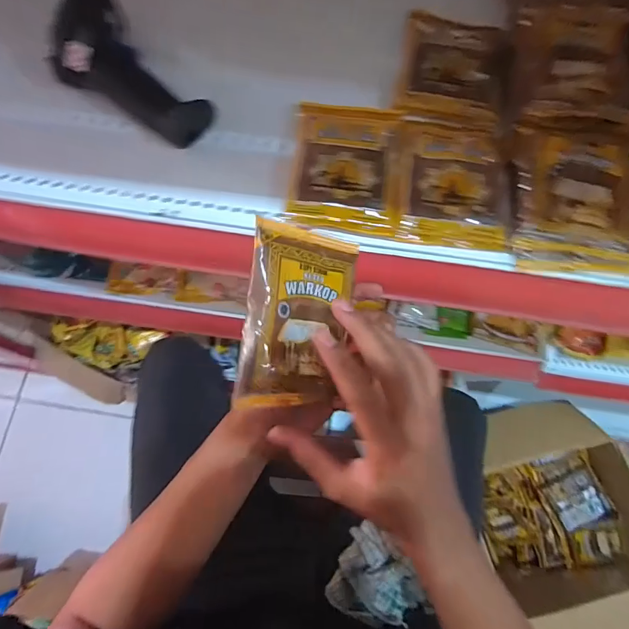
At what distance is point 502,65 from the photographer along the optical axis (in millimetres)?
387

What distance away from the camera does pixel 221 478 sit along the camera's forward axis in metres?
0.320

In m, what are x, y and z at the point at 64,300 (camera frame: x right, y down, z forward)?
(-0.495, -0.028, 0.789)

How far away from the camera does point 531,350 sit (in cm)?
61.4

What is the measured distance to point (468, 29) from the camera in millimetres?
409

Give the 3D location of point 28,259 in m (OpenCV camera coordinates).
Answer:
(-0.406, -0.078, 0.563)

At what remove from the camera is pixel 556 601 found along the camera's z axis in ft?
2.562

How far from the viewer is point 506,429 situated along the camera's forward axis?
946 mm

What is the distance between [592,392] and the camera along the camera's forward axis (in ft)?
3.592

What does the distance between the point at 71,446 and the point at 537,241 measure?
4.196ft

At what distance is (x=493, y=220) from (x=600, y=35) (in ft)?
0.648

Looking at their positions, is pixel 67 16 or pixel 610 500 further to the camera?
pixel 610 500

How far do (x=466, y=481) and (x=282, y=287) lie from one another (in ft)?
1.920

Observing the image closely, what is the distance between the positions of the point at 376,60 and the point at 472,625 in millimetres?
568

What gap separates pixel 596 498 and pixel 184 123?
3.189 ft

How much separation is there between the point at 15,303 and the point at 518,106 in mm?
842

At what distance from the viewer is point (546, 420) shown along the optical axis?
0.900m

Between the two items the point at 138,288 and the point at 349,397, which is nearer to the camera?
the point at 349,397

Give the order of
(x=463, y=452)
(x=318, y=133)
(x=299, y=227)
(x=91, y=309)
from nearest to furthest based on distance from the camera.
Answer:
(x=299, y=227) < (x=318, y=133) < (x=463, y=452) < (x=91, y=309)

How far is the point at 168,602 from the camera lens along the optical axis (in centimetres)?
33.3

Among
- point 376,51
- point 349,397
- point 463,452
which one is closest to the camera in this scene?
point 349,397

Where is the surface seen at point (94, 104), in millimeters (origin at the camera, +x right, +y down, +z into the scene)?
(-213, -202, 387)
